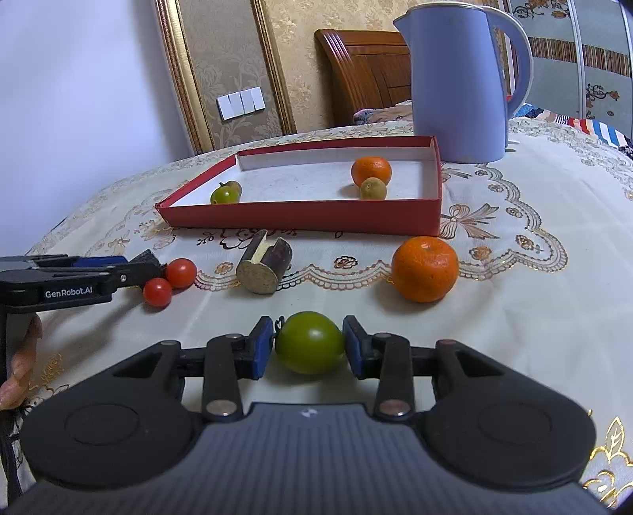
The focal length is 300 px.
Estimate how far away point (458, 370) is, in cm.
6.6
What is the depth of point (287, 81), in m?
1.083
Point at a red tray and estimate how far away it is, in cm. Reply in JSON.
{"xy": [293, 185], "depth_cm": 38.3}
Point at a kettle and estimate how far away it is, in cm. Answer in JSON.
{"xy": [460, 102], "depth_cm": 32.2}
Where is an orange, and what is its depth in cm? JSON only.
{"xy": [425, 265], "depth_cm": 16.5}
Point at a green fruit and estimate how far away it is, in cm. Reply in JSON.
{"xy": [308, 344], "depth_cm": 12.3}
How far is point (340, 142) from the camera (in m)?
0.407
